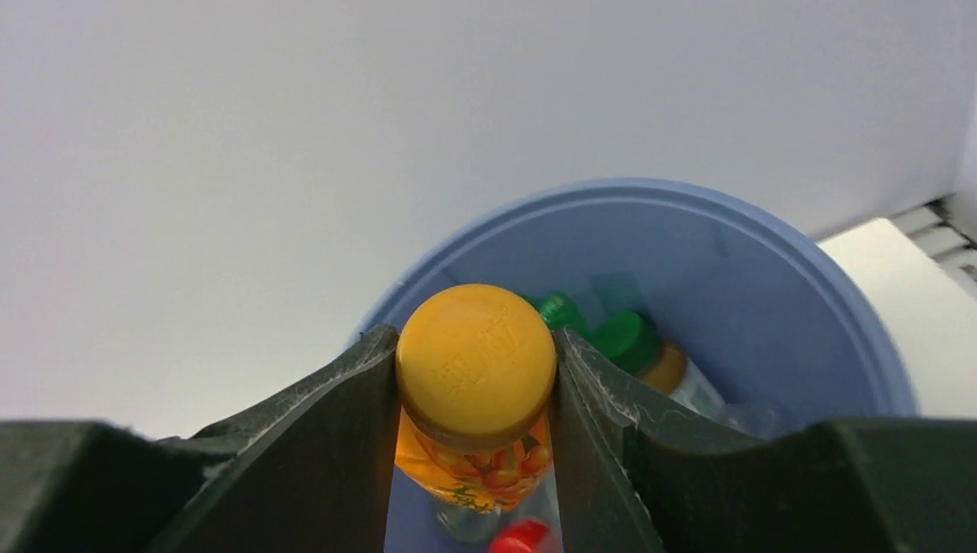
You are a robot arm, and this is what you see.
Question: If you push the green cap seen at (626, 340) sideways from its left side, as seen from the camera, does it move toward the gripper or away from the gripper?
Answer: away from the gripper

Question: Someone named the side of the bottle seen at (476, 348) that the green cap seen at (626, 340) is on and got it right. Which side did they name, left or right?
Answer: right

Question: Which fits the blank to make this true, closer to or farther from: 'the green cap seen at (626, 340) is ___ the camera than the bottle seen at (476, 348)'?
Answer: farther from

